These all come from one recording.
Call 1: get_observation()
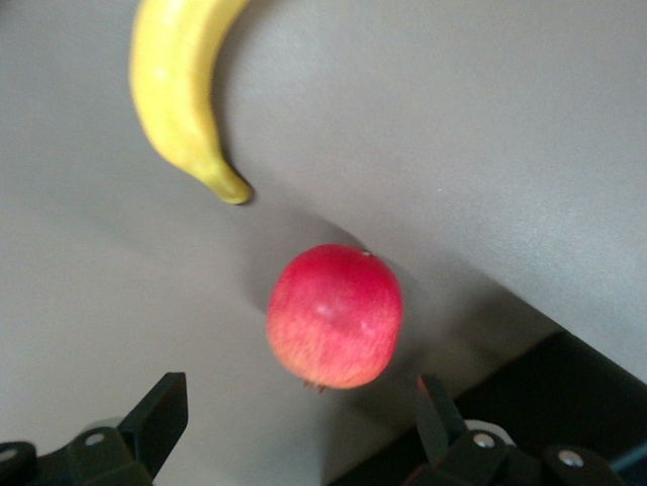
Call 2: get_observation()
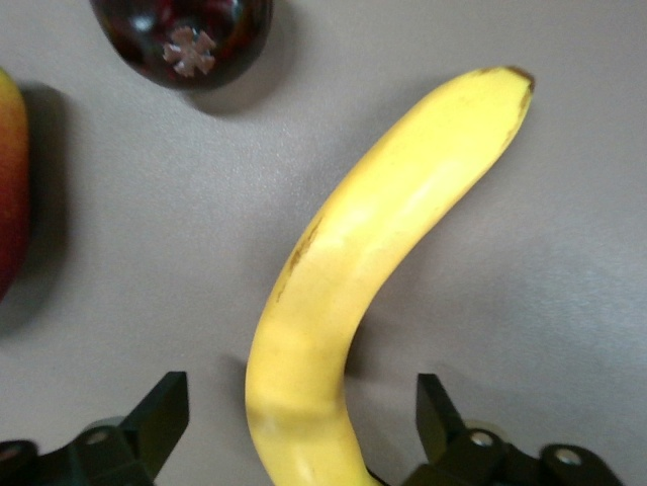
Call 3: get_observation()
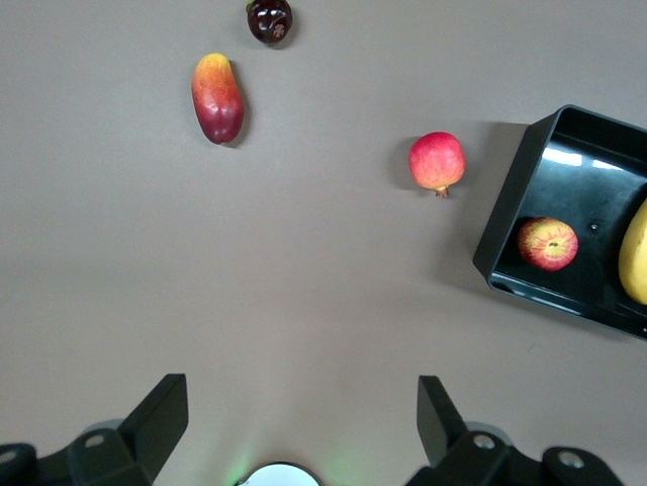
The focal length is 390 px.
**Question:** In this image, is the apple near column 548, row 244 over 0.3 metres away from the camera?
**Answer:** Yep.

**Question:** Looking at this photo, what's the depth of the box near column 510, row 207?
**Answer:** The box near column 510, row 207 sits about 0.525 metres away.

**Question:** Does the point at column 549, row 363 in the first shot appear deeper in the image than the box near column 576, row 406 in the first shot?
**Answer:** Yep.

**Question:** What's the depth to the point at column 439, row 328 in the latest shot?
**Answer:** I'd estimate 0.629 metres.

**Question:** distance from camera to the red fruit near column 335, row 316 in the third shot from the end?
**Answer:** 0.188 metres from the camera.

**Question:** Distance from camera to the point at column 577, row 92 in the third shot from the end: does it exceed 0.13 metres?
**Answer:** Yep.

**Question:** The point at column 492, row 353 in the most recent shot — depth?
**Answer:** The depth is 0.631 metres.

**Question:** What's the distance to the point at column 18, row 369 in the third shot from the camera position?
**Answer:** It's about 0.690 metres away.

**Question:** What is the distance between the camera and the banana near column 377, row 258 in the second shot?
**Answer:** The camera is 0.133 metres from the banana near column 377, row 258 in the second shot.

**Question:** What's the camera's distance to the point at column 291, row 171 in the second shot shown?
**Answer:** I'd estimate 0.170 metres.

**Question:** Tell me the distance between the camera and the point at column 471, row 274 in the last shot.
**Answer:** 0.610 metres, roughly.

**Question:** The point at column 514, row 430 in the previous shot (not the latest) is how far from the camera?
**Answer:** Roughly 0.167 metres.

